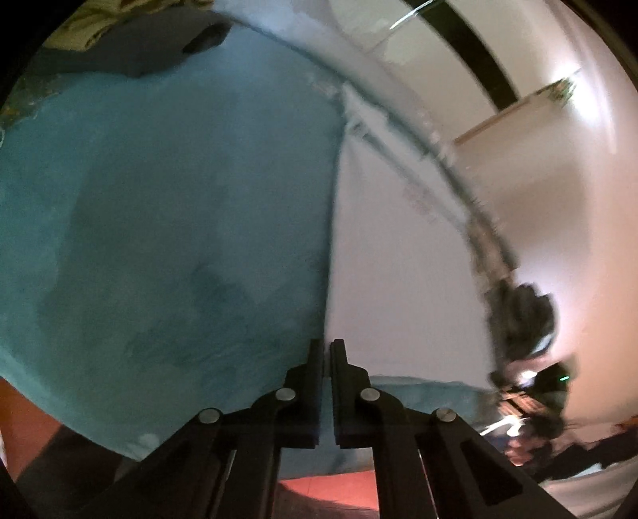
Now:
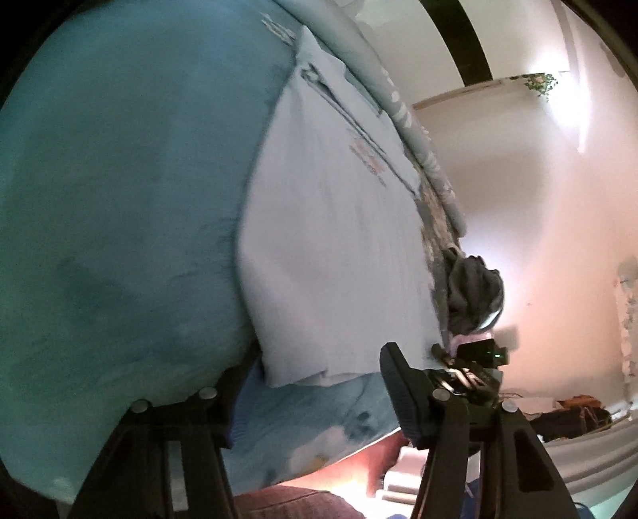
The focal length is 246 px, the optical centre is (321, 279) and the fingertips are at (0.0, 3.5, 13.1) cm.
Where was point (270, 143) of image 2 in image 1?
[338, 196]
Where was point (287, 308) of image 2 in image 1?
[359, 323]
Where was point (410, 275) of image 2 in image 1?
[462, 305]
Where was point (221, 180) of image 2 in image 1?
[305, 223]
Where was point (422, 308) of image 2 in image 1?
[475, 335]
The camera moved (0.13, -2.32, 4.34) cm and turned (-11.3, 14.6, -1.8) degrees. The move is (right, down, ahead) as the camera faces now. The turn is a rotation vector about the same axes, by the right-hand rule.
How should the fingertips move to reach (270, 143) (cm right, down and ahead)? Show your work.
In image 1: (338, 196)
Lens distortion: too large to triangulate
Depth: about 15.4 cm
Right of the camera: about -3.7 cm
Down from the camera: about -9.7 cm
From the fingertips = (right, down, depth) - fingertips = (-3.7, -9.7, 15.4) - (0.0, 3.5, 13.1) = (-3.7, -13.2, 2.3) cm
Would closing now pinch that exact spot? no
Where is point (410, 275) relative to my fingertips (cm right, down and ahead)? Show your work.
In image 1: (462, 305)
Lens distortion: too large to triangulate
Depth: about 32.7 cm
Right of the camera: about 12.3 cm
Down from the camera: about -0.5 cm
From the fingertips = (right, down, depth) - fingertips = (12.3, -0.5, 32.7) - (0.0, 3.5, 13.1) = (12.3, -4.0, 19.6) cm
Would closing now pinch that exact spot? no
